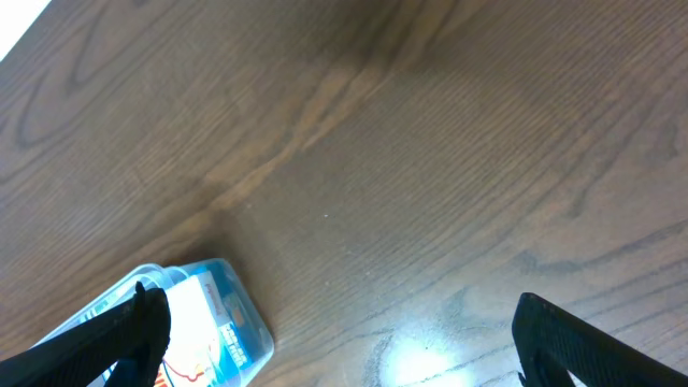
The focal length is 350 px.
What's the range from the camera to the point at (405, 261)? Roughly is fine.
=> 12 in
Work out how far the point at (51, 69) is from the camera's viewpoint. Roughly is fine.
=> 16 in
Along the viewing direction, how far away is the point at (556, 354)? Roughly is fine.
=> 3 in
Depth to the point at (296, 131), please. Roughly is fine.
=> 13 in
depth of the point at (484, 82)
Roughly is fine.
=> 11 in
